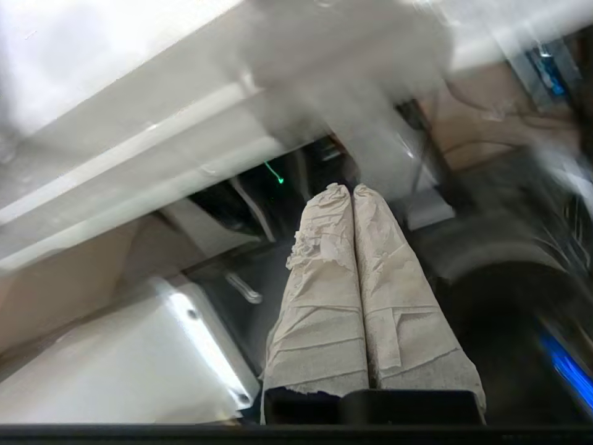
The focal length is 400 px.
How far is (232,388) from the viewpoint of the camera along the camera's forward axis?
37.7cm

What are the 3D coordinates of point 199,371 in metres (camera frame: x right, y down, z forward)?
(-0.087, 0.135, 0.362)

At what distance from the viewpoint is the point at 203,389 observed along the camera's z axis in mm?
360

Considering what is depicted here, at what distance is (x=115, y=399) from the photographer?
302 mm

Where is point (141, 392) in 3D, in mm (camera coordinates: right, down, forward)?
(-122, 135, 318)

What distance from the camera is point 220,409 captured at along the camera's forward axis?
14.47 inches

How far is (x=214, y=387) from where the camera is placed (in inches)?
14.52

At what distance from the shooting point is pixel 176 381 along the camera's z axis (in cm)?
34.3

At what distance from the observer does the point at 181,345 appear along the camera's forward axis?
356 millimetres

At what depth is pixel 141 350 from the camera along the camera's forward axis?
0.328 meters

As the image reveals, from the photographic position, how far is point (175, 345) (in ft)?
1.157

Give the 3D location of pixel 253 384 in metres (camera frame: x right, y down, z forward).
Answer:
(-0.041, 0.156, 0.384)
